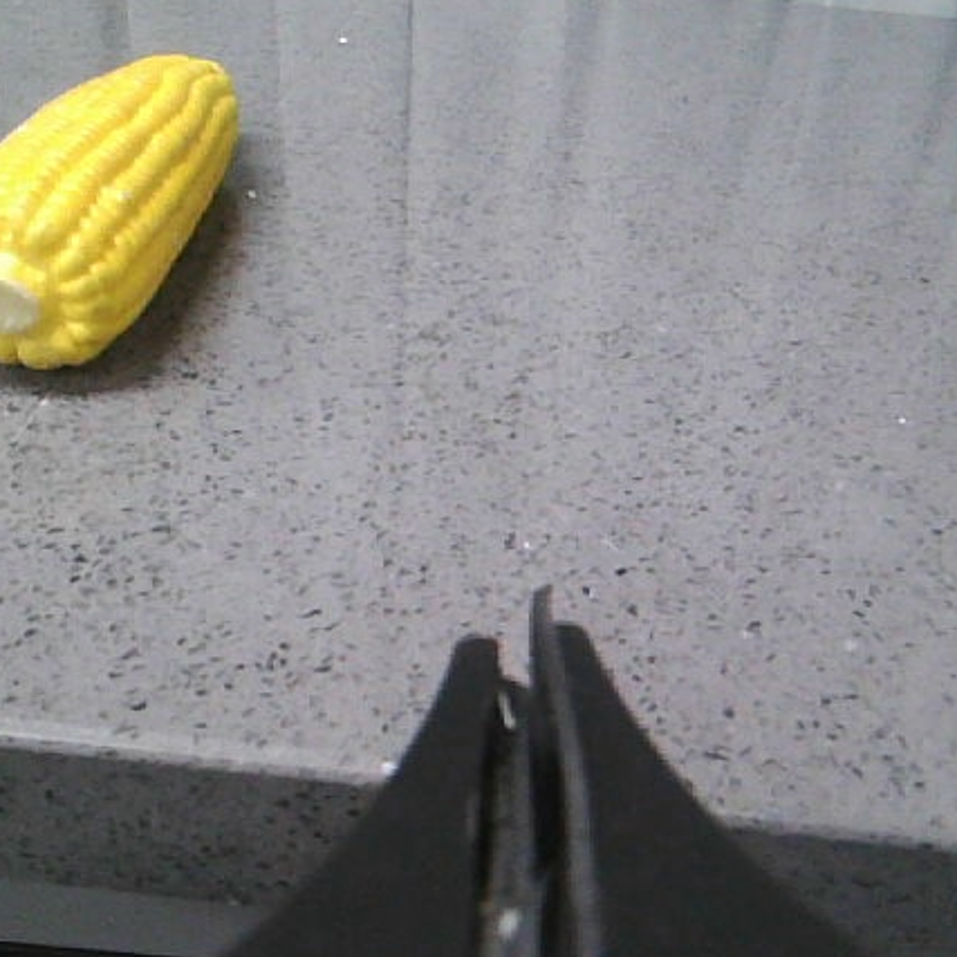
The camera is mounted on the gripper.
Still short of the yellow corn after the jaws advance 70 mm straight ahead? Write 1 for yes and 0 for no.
1
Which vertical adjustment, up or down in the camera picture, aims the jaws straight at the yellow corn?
up
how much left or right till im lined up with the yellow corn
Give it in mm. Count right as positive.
-106
